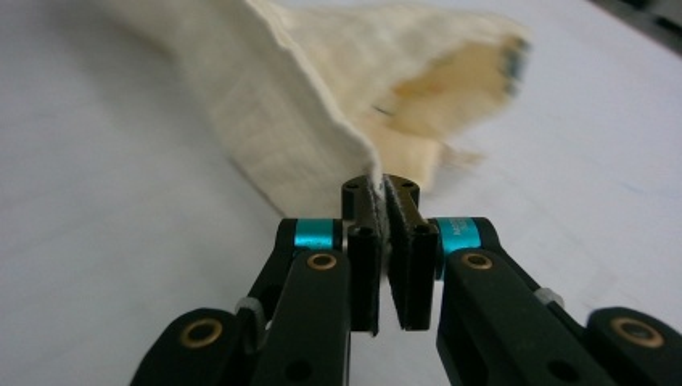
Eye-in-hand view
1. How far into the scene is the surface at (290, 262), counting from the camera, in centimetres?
7.8 centimetres.
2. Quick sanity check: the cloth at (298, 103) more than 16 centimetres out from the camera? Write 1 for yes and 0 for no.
0
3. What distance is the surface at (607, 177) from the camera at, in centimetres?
20.2 centimetres.
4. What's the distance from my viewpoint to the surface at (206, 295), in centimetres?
11.8 centimetres.
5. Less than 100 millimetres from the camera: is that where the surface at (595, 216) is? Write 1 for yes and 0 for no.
0
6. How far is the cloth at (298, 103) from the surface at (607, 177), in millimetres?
194 millimetres.
